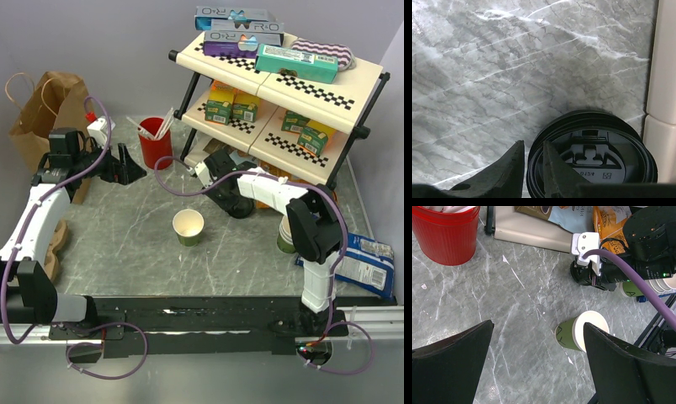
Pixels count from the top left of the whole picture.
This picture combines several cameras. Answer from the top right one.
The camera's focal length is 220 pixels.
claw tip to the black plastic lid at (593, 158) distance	49 mm
